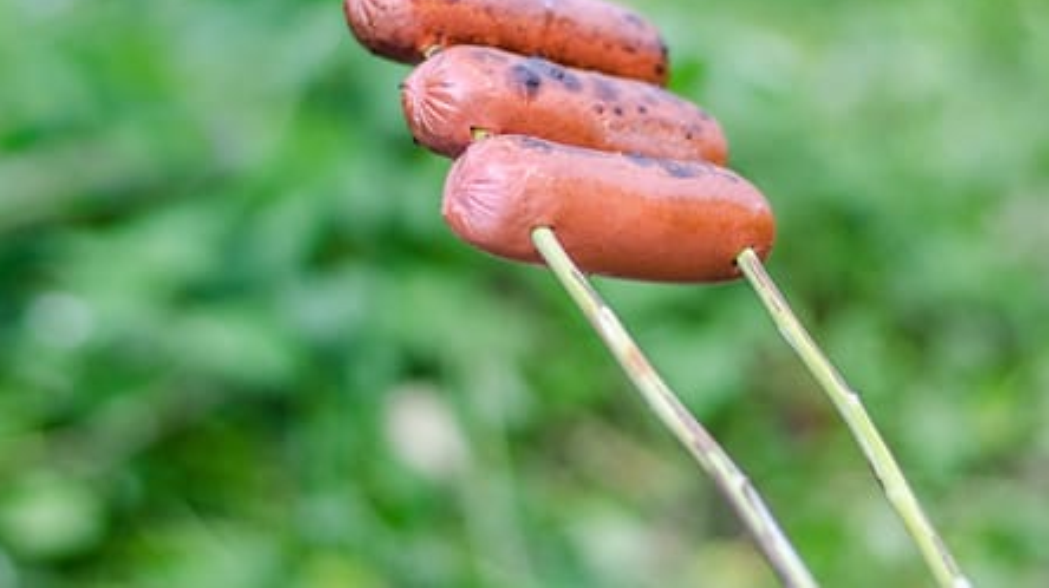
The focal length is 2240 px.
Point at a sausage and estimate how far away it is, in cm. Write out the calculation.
Position in the image: (606, 208)
Endpoints: (447, 185), (773, 232)
Apparent span = sqrt((773 - 447)^2 + (232 - 185)^2) = 329 px
Real span: about 9.3 cm
Depth = focal length * real span / apparent span = 2240 * 9.3 / 329 = 63.3 cm
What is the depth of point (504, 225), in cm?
61.8
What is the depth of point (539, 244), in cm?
61.8
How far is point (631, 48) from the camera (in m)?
0.733
